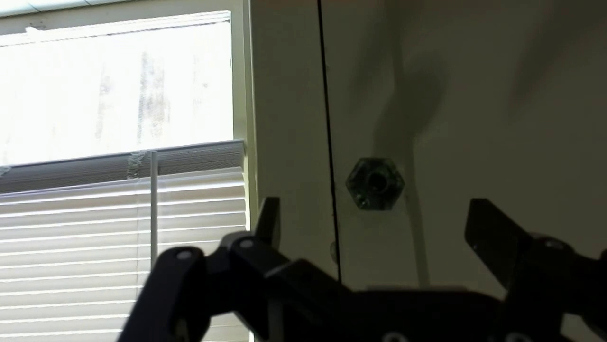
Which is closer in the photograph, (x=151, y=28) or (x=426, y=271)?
(x=426, y=271)

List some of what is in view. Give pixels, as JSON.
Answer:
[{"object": "greenish hexagonal glass-like knob", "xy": [374, 185]}]

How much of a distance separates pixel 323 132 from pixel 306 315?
0.462 ft

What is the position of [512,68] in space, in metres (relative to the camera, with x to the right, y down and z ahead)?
(0.125, -0.063, 0.211)

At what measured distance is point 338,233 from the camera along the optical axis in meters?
0.20

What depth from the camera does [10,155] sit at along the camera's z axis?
26.86 inches

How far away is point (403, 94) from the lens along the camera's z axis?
0.695 feet

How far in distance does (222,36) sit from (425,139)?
0.59 metres

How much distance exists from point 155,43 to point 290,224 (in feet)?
2.12

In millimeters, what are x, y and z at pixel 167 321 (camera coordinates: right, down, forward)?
(-32, 35, 81)

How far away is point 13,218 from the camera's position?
1.918ft

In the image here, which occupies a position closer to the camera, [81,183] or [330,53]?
[330,53]

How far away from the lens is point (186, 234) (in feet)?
1.81

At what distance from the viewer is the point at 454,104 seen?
210mm

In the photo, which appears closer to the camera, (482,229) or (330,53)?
(482,229)

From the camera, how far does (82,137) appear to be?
67.5 cm

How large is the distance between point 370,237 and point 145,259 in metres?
0.47

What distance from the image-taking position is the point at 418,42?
0.22m
